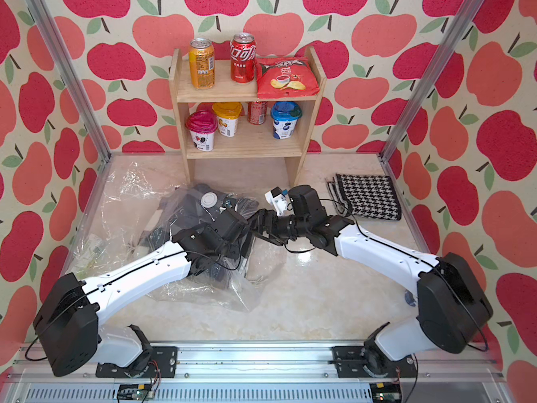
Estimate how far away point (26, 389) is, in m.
0.723
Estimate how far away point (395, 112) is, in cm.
110.7
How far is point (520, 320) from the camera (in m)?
0.692
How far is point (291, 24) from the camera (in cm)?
88.9
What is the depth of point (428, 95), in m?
1.010
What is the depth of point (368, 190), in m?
1.062
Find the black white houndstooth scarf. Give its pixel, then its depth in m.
(376, 196), 1.042 m
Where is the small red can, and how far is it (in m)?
(257, 112), 0.982 m
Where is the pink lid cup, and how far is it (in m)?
(202, 124), 0.874 m
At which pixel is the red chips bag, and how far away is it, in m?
(277, 77), 0.763 m
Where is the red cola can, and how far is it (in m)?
(243, 46), 0.732 m
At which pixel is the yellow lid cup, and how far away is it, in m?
(227, 114), 0.920 m
